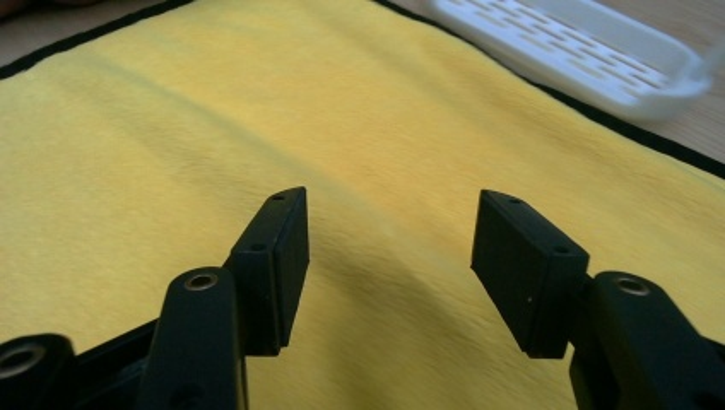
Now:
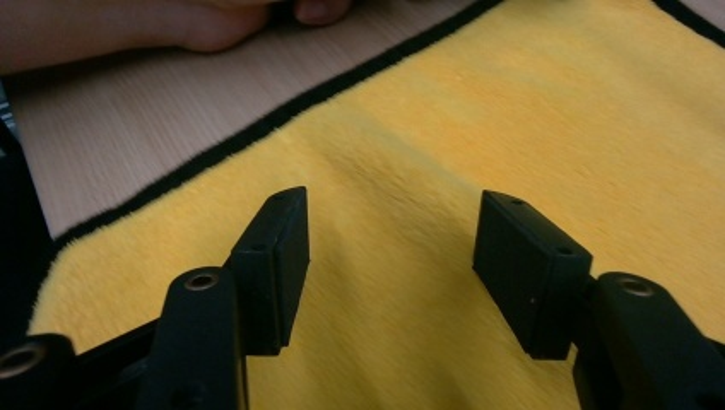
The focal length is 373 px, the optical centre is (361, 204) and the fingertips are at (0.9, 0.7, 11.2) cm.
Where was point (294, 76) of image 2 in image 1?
[46, 35]
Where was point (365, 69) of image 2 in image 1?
[107, 27]
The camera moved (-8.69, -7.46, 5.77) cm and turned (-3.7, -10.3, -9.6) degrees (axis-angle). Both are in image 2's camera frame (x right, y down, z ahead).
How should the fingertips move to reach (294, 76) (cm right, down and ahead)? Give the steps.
In image 1: (46, 35)
Lens distortion: small
Corrected for the turn = (46, 35) rotated by (3.7, 10.3, 9.6) degrees = (169, -15)
Shift in x = 169 - 294 = -125 px
Pixels from centre = 169 - 361 = -192 px
Depth = (focal length * move right - pixels from centre * move ahead) / shift = (373 * (-8.69) - (-192) * 5.77) / (-125) = (-3241.37 - (-1107.84)) / (-125) = -2133.53 / (-125) = 17.1 cm
Right of the camera = (x - centre x) * depth / focal length = (294 - 361) * 17.1 / 373 = -3.1 cm
Down from the camera = (y - centre y) * depth / focal length = (76 - 204) * 17.1 / 373 = -5.9 cm
Offset = (right, down, depth) - fingertips = (-3.1, -5.9, 17.1) - (0.9, 0.7, 11.2) = (-4.0, -6.6, 5.9) cm
Between the fingers? no
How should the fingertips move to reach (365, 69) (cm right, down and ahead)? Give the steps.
In image 1: (107, 27)
Lens distortion: small
Corrected for the turn = (107, 27) rotated by (3.7, 10.3, 9.6) degrees = (220, -18)
Shift in x = 220 - 365 = -145 px
Pixels from centre = 220 - 361 = -141 px
Depth = (focal length * move right - pixels from centre * move ahead) / shift = (373 * (-8.69) - (-141) * 5.77) / (-145) = (-3241.37 - (-813.57)) / (-145) = -2427.8 / (-145) = 16.7 cm
Right of the camera = (x - centre x) * depth / focal length = (365 - 361) * 16.7 / 373 = 0.2 cm
Down from the camera = (y - centre y) * depth / focal length = (69 - 204) * 16.7 / 373 = -6.0 cm
Offset = (right, down, depth) - fingertips = (0.2, -6.0, 16.7) - (0.9, 0.7, 11.2) = (-0.7, -6.7, 5.5) cm
Between the fingers? no
